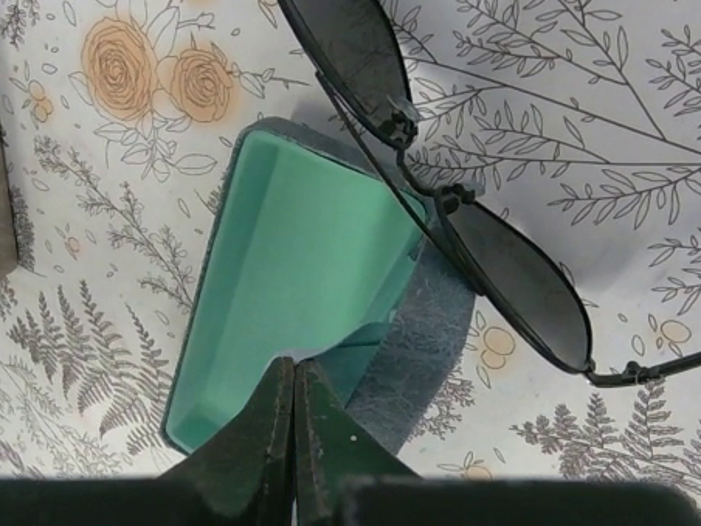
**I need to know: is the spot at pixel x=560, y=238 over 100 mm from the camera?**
yes

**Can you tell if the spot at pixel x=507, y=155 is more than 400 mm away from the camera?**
no

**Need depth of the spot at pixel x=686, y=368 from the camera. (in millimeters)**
Looks like 188 mm.

